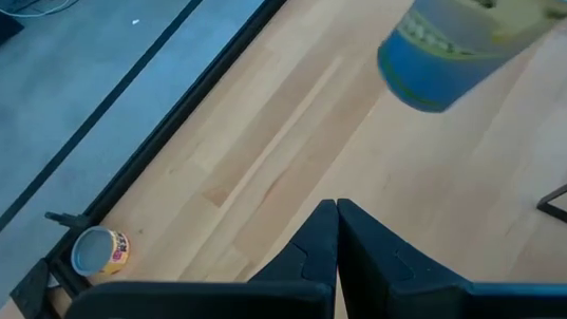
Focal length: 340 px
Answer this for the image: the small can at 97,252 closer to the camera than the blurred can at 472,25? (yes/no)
no
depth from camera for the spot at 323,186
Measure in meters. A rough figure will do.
0.45 meters
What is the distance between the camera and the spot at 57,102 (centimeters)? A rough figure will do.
197 centimeters
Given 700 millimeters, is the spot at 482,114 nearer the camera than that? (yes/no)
yes
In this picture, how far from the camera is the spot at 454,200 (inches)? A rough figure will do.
16 inches
